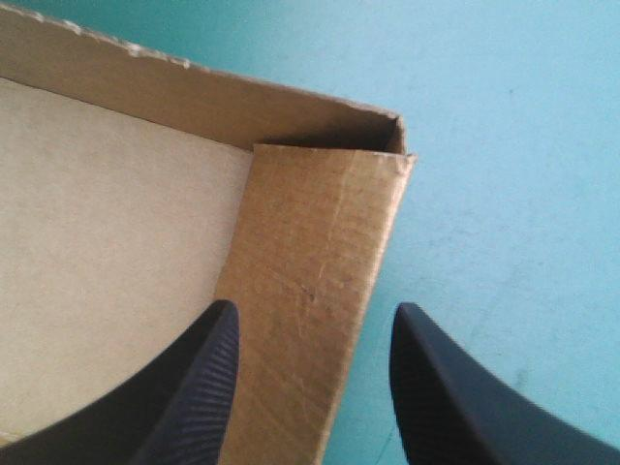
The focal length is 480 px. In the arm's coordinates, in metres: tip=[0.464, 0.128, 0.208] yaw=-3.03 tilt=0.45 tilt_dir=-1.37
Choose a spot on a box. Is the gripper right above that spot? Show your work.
Box: pixel (170, 184)
Where the gripper would land: (315, 328)
Gap right in the image ≈ -0.073 m
Gap up in the image ≈ 0.053 m
Image right, in the arm's axes = (cos(yaw), sin(yaw)) = (cos(-3.03), sin(-3.03)) = (-0.994, -0.111)
Image up, in the arm's axes = (-sin(yaw), cos(yaw)) = (0.111, -0.994)
Move = gap right · image right + gap up · image up = -0.073 · (-0.994, -0.111) + 0.053 · (0.111, -0.994) = (0.078, -0.045) m
New position = tip + move = (0.464, 0.128) + (0.078, -0.045) = (0.542, 0.083) m
Length of the move = √(0.078² + (-0.045)²) = 0.090 m
Lined up (within 0.02 m)? 0.090 ≥ 0.02, so no
